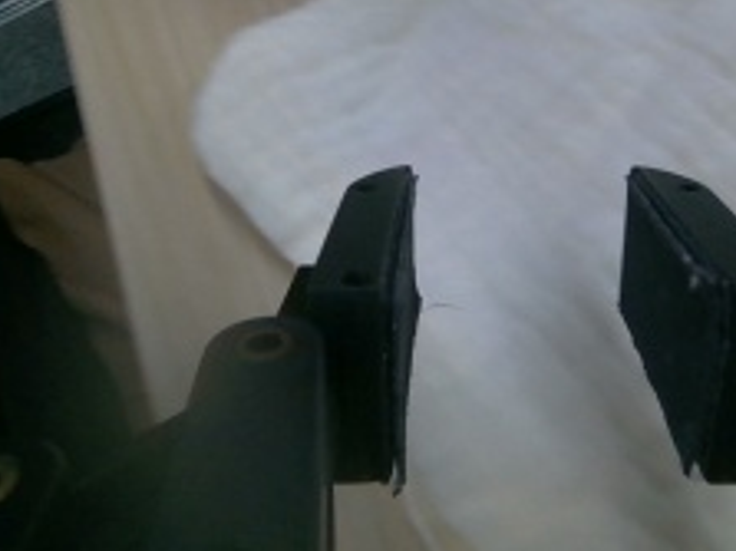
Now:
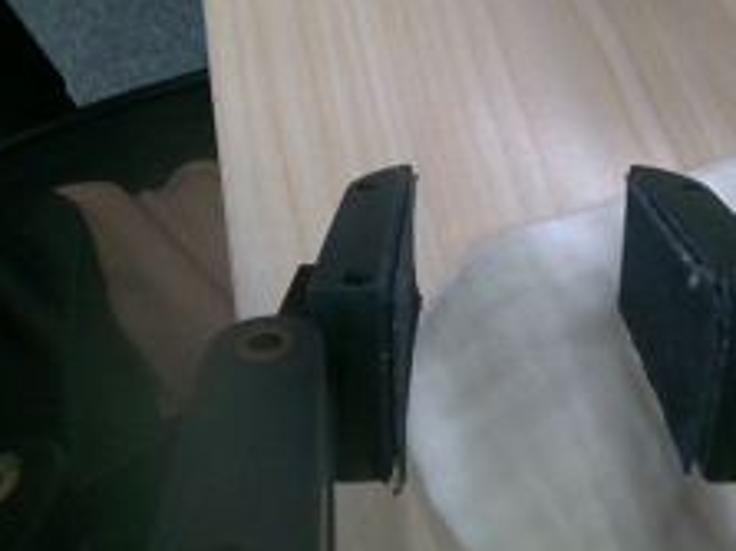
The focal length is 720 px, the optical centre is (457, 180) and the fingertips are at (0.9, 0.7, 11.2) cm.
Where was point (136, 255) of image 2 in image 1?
[37, 203]
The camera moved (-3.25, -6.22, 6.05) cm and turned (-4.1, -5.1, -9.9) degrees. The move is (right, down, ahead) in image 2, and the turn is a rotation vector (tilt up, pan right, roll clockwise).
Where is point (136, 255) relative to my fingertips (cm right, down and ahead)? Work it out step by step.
Same point in image 1: (37, 203)
Lens distortion: small
Corrected for the turn = (37, 203) rotated by (4.1, 5.1, 9.9) degrees = (124, 88)
Shift in y = 88 − 255 = -167 px
Pixels from centre = 88 − 180 = -92 px
Depth = (focal length × move down − pixels from centre × move ahead) / shift = (720 × (-6.22) − (-92) × 6.05) / (-167) = (-4478.4 − (-556.6)) / (-167) = -3921.8 / (-167) = 23.5 cm
Right of the camera = (x − centre x) × depth / focal length = (136 − 457) × 23.5 / 720 = -10.5 cm
Down from the camera = (y − centre y) × depth / focal length = (255 − 180) × 23.5 / 720 = 2.4 cm
Offset = (right, down, depth) − fingertips = (-10.5, 2.4, 23.5) − (0.9, 0.7, 11.2) = (-11.4, 1.7, 12.3) cm
Is that point where the fingertips would close? no
